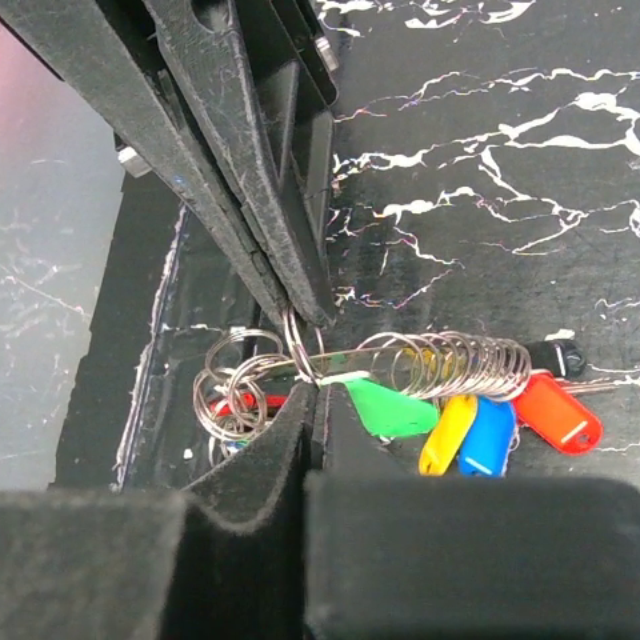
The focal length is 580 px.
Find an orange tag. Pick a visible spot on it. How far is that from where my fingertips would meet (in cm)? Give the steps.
Where the fingertips would meet: pixel (318, 394), depth ≈ 14.9 cm
Orange tag: pixel (554, 414), depth ≈ 24.3 cm
Forward = object depth - fingertip depth = 24.3 - 14.9 = 9.4 cm
Right of the fingertips ≈ 9.4 cm
Down from the fingertips ≈ 1.9 cm
Straight-line distance = √(forward² + right² + down²) = √(9.4² + 9.4² + 1.9²) = 13.4 cm
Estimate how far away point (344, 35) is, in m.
0.395
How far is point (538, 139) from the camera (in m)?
0.319
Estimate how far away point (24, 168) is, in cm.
46.8
